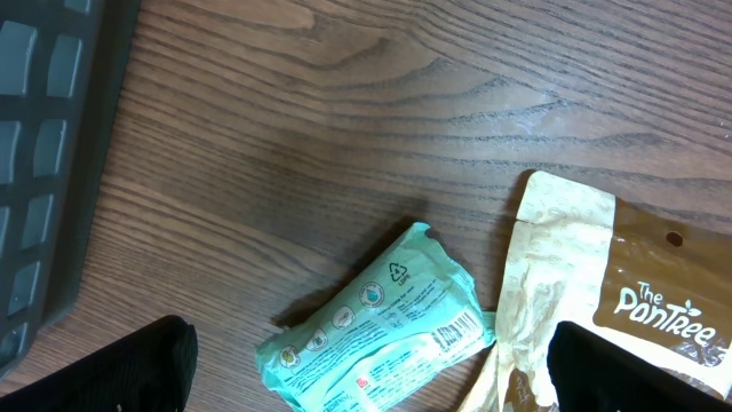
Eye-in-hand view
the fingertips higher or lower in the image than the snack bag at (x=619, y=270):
Lower
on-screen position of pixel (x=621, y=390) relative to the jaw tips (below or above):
Below
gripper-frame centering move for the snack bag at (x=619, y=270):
Right 12 cm, down 3 cm
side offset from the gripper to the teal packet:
Right 2 cm
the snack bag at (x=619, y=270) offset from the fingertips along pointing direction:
7 cm
